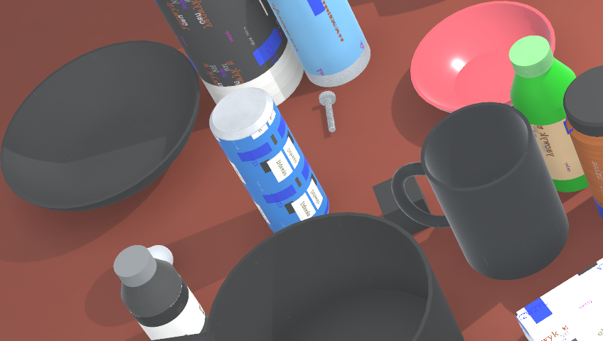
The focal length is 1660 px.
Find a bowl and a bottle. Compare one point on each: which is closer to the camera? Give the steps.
Bowl: at (102, 126), depth ≈ 152.0 cm
Bottle: at (158, 295), depth ≈ 125.9 cm
Depths: 125.9 < 152.0
Closer: bottle
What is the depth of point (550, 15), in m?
1.408
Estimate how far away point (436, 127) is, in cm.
122.0
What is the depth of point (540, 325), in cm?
117.5
